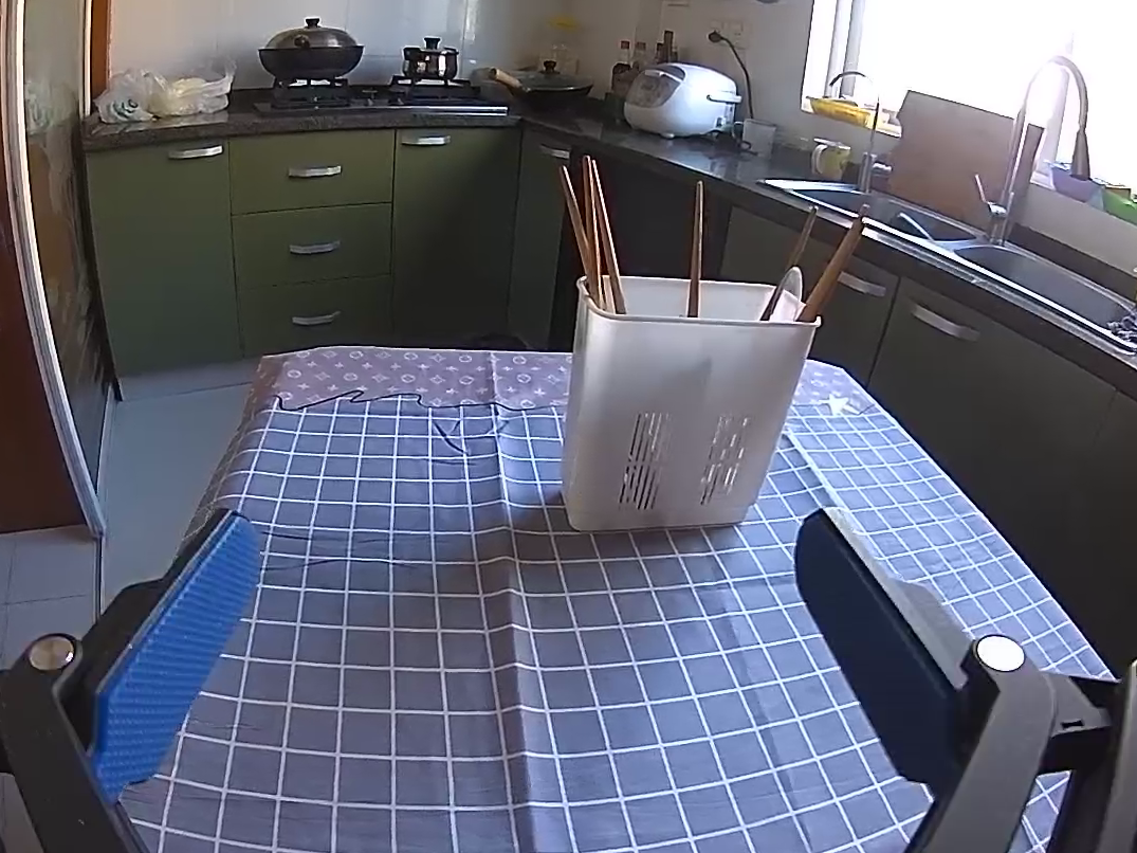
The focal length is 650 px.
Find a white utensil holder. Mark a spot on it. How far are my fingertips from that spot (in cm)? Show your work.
Where the fingertips would meet: at (524, 505), depth: about 13.1 cm
White utensil holder: at (675, 403), depth: about 37.6 cm
Forward = object depth - fingertip depth = 37.6 - 13.1 = 24.5 cm
Right of the fingertips: about 8.8 cm
Down from the fingertips: about 0.5 cm
Total distance = sqrt(forward^2 + right^2 + down^2) = sqrt(24.5^2 + 8.8^2 + 0.5^2) = 26.0 cm
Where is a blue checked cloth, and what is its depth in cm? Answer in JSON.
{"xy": [480, 757], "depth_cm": 26.2}
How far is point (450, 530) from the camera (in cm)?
40.9
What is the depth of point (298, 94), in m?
1.814
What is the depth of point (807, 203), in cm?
110.9
